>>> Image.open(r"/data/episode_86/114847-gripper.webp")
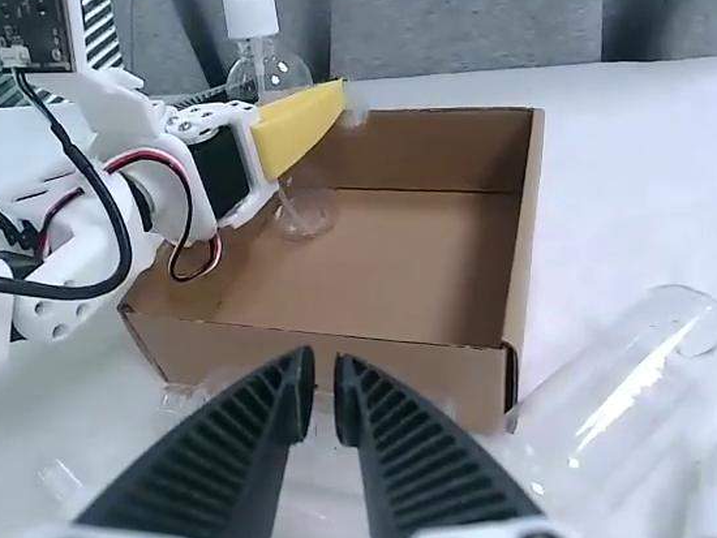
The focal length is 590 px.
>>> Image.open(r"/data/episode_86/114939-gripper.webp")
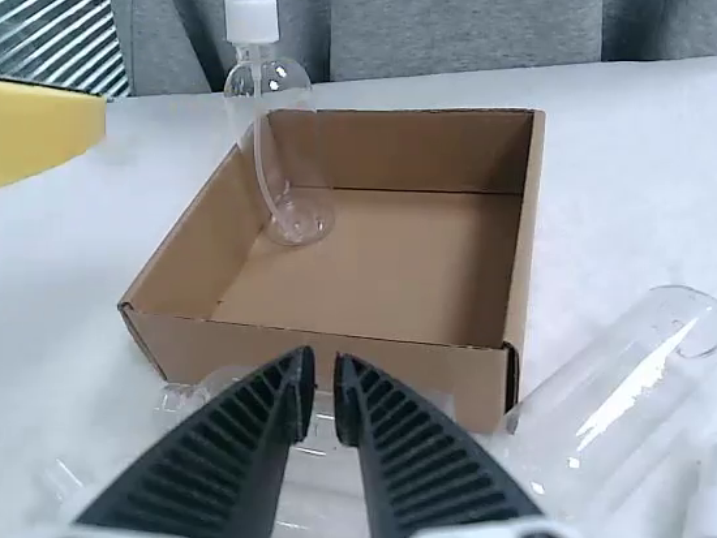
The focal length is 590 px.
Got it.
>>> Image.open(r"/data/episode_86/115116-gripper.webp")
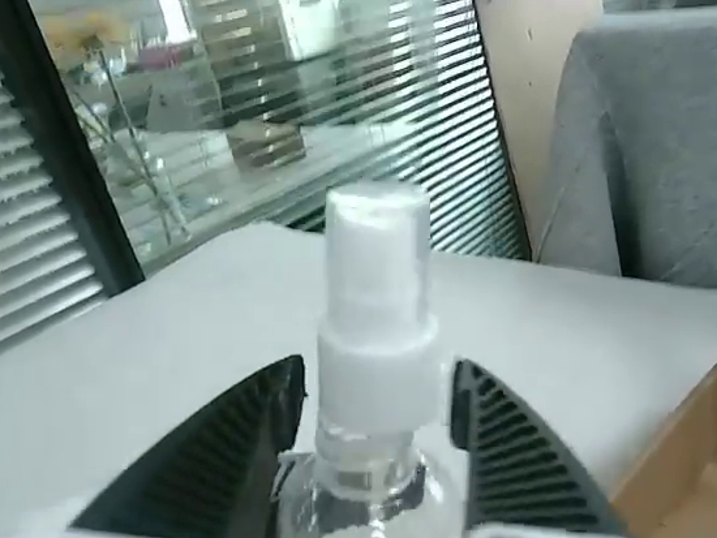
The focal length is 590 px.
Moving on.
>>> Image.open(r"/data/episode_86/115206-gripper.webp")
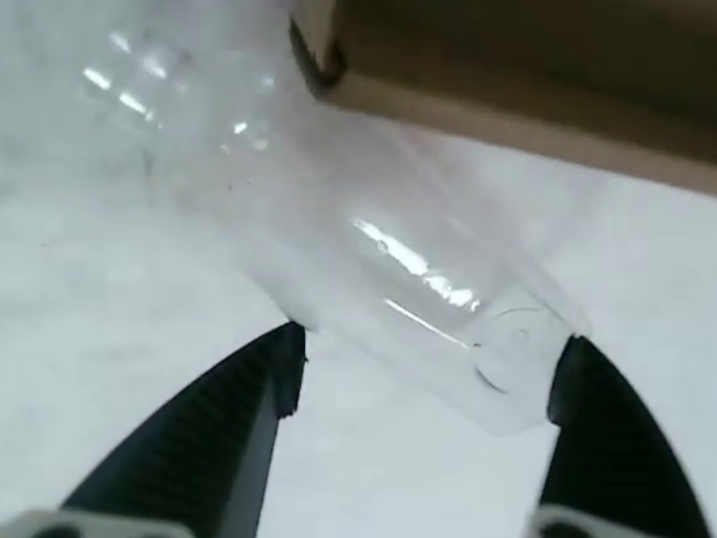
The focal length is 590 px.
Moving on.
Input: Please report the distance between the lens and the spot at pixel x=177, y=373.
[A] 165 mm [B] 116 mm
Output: [A]
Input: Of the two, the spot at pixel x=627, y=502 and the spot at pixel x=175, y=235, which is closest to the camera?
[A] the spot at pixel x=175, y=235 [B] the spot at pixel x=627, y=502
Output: [B]
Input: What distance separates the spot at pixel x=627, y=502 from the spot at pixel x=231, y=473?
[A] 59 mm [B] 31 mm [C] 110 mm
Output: [A]
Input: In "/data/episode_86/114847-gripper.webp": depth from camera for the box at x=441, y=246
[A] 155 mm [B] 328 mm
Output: [B]
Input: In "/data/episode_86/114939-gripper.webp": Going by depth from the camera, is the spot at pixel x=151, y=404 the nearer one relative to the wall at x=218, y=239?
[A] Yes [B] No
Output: [A]
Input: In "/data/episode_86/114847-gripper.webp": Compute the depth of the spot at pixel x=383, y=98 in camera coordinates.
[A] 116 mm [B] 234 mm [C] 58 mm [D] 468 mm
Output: [D]
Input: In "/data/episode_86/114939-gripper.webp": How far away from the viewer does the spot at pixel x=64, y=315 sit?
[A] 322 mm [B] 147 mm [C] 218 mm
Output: [A]
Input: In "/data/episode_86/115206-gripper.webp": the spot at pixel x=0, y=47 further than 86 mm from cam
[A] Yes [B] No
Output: [A]
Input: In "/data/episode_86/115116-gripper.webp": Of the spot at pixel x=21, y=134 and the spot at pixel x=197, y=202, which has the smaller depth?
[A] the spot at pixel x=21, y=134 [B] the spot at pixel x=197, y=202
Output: [A]
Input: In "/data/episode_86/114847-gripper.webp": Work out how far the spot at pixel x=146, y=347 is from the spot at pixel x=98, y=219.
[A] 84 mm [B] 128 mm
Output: [A]
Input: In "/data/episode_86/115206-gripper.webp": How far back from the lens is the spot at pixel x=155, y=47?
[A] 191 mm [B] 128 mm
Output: [B]
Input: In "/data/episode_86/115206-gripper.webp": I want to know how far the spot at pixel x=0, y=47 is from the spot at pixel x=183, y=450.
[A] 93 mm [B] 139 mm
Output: [A]
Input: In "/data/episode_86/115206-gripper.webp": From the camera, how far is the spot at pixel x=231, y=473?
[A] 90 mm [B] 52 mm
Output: [A]
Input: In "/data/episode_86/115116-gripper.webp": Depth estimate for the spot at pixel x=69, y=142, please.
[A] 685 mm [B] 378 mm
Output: [A]
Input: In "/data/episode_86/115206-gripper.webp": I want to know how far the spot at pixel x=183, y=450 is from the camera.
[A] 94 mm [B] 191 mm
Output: [A]
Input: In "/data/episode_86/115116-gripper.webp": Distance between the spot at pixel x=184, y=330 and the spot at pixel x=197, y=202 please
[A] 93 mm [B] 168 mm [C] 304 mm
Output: [C]
